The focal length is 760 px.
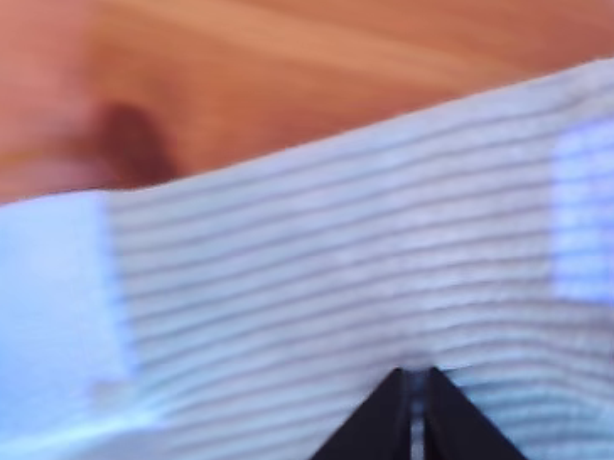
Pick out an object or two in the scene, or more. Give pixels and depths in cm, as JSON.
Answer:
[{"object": "lone light blue sock", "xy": [410, 314], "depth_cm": 13.0}]

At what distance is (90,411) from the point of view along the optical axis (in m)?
0.148

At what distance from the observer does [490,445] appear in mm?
98

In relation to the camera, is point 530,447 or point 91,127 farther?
point 91,127

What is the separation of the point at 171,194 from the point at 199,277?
0.016 meters

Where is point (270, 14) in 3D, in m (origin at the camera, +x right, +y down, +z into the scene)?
(-0.006, -0.039, 0.140)

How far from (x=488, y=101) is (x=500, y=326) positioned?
3.8cm

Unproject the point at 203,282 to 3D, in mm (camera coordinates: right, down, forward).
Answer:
(-19, 9, 141)

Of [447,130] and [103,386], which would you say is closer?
[447,130]

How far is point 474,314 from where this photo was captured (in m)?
0.127

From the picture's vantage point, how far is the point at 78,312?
0.147 m

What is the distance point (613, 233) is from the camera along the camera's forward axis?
0.115 metres

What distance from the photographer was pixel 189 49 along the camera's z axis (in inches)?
5.70

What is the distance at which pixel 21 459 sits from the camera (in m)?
0.151

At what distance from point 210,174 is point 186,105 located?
15mm

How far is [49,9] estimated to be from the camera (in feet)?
0.495
